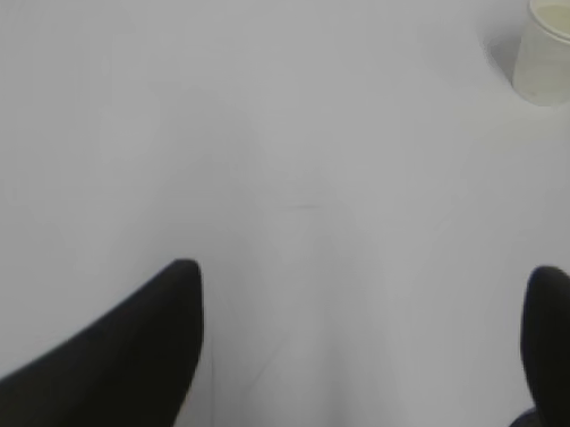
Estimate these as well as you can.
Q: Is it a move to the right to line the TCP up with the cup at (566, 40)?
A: Yes.
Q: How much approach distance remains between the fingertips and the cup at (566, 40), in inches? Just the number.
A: 13
